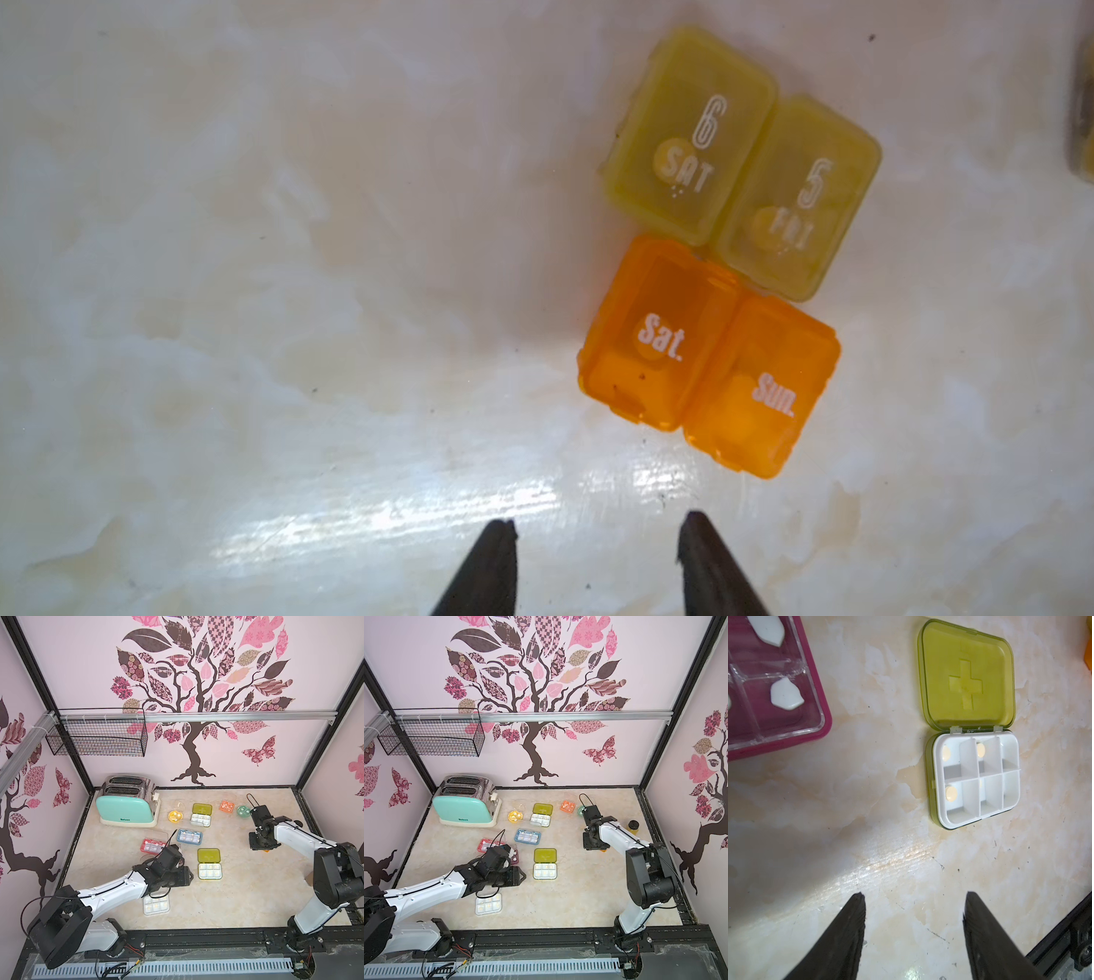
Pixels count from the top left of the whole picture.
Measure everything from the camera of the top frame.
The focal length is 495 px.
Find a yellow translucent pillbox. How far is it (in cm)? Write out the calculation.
Pixel: (734, 158)
Edges: (628, 106), (744, 163)
Size in pixels = √((744 - 628)² + (163 - 106)²) = 129 px
True size ≈ 3.1 cm
Distance from the camera = focal length × true size / size in pixels = 495 × 3.1 / 129 = 11.9 cm
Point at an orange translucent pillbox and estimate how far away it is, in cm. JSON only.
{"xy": [711, 359], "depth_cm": 12.4}
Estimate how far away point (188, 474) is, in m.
0.14
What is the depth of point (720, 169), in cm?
12.1
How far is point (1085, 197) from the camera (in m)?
0.15
